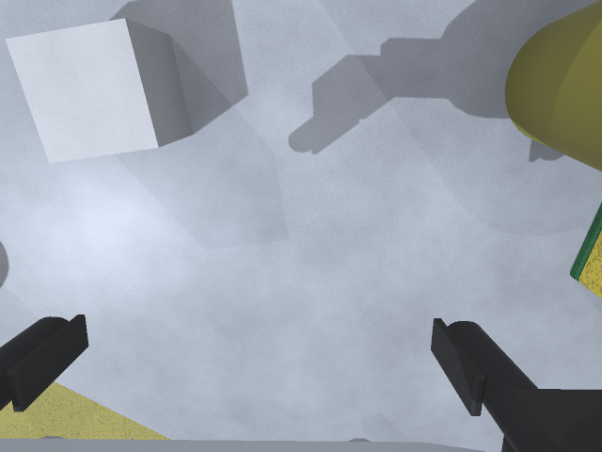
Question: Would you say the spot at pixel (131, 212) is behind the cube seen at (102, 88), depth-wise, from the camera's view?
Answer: yes

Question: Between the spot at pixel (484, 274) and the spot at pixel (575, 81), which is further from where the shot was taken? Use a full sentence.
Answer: In this photo, of the spot at pixel (575, 81) and the spot at pixel (484, 274), the more distant one is the spot at pixel (484, 274).

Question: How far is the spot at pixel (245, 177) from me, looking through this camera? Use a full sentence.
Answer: The camera is separated from the spot at pixel (245, 177) by 18.2cm.

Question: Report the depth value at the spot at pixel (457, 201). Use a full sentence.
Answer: The depth of the spot at pixel (457, 201) is 18.2cm.

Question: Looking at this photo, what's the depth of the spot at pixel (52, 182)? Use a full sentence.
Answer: Looking through the camera, the spot at pixel (52, 182) is about 18.6cm away.

